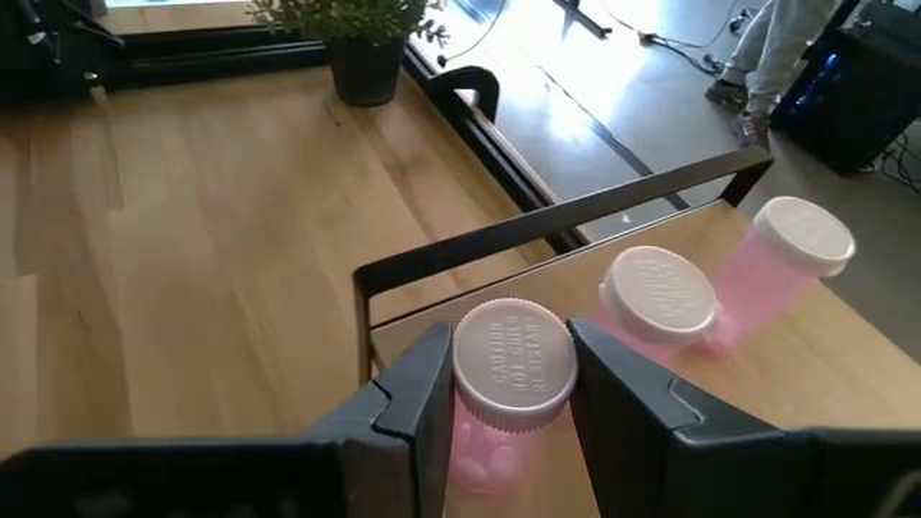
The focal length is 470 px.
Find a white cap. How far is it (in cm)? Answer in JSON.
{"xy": [515, 369], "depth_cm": 9.1}
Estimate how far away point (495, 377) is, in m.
0.089
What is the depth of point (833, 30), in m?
2.132
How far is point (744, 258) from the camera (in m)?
0.150
